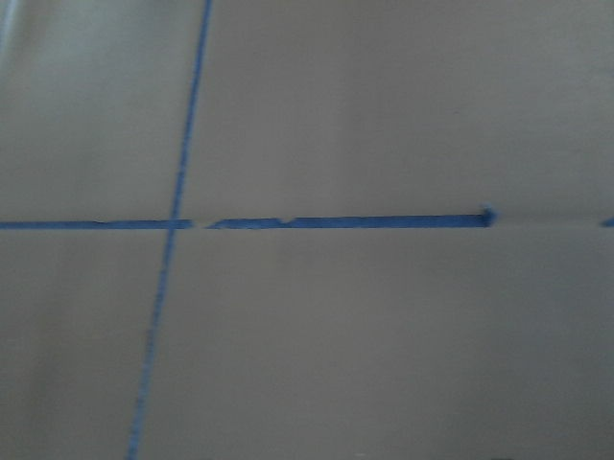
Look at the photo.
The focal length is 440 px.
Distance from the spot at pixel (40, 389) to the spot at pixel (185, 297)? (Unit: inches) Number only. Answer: 8.1
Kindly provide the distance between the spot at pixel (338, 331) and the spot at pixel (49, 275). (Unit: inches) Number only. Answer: 14.1
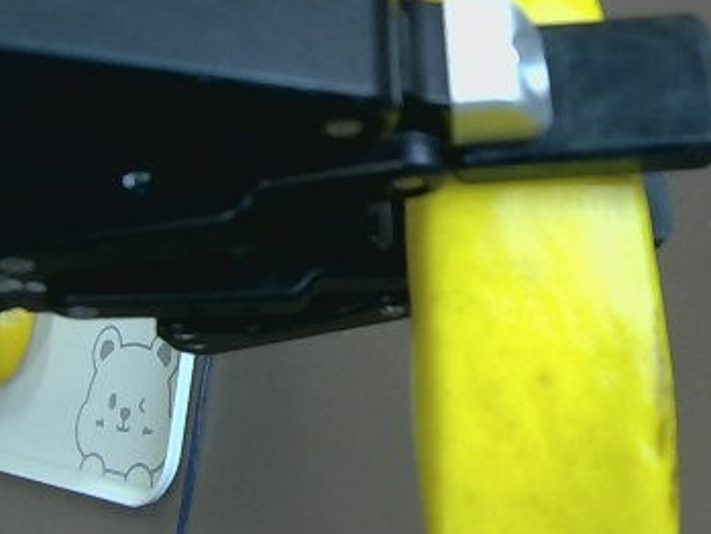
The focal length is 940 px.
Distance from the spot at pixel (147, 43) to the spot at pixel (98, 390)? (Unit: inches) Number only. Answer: 23.9
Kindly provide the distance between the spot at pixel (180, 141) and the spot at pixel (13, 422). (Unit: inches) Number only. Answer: 27.1
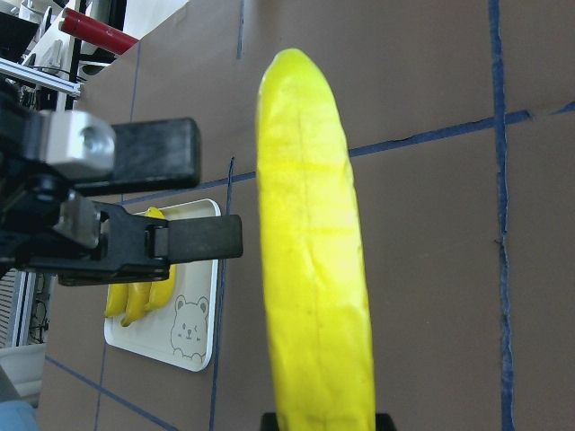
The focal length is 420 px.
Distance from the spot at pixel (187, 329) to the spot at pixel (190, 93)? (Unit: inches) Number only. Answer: 17.0
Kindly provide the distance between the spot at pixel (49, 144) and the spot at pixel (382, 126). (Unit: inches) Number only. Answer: 15.0
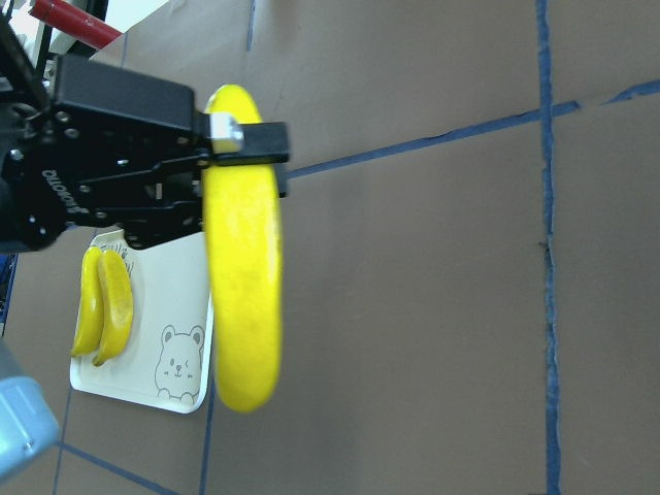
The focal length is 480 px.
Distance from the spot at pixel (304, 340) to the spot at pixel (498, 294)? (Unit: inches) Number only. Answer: 8.5
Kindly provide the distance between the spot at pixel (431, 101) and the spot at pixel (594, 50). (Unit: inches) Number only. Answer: 5.6
